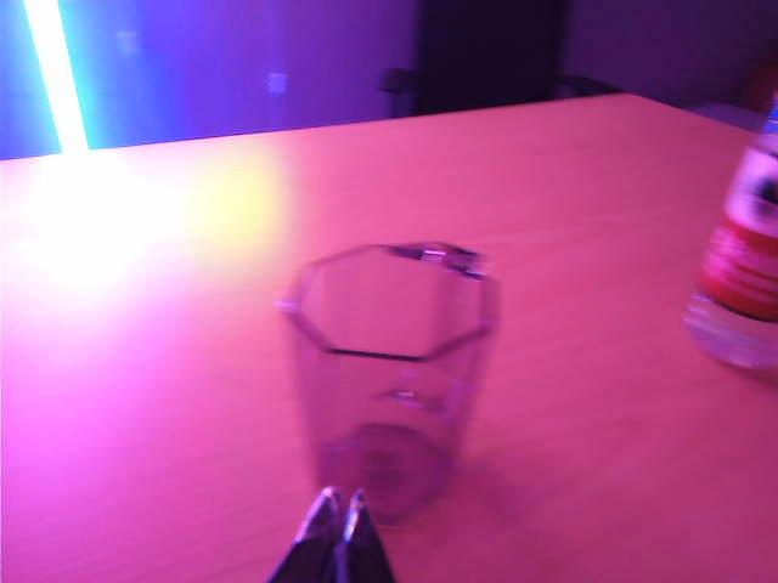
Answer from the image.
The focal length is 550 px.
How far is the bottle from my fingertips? The gap is 308 mm.
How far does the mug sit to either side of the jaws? My estimate is 5 mm to the right.
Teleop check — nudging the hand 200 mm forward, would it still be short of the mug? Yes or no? No.
